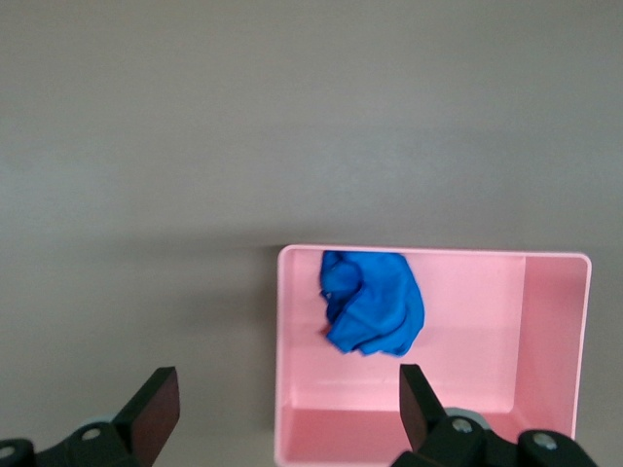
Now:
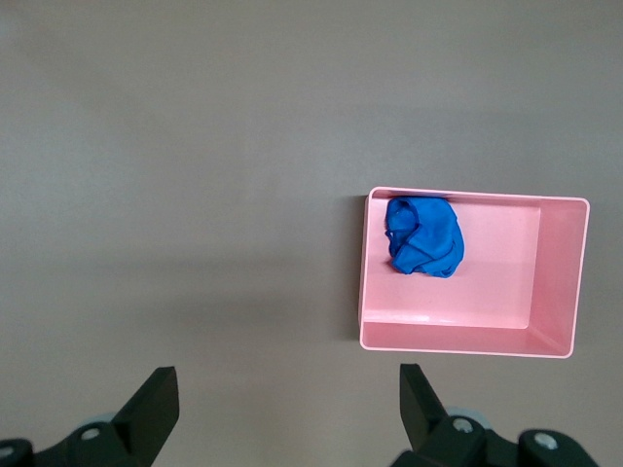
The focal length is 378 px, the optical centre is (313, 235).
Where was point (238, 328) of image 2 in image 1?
hidden
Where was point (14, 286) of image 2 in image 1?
out of view
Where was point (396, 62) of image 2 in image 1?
[327, 65]
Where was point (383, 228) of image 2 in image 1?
[316, 287]
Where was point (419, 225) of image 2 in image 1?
[362, 284]
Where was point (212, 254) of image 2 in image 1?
[92, 325]
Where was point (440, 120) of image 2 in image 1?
[389, 142]
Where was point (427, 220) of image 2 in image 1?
[374, 277]
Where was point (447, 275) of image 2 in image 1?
[400, 353]
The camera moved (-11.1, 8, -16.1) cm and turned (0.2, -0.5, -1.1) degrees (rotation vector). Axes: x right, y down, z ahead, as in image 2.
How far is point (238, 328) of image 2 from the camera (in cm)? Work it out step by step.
Same point in image 1: hidden, so can't triangulate
Depth ≈ 66.5 cm
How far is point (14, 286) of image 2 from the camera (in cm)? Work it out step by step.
Same point in image 1: out of view, so can't triangulate
Depth ≈ 65.7 cm
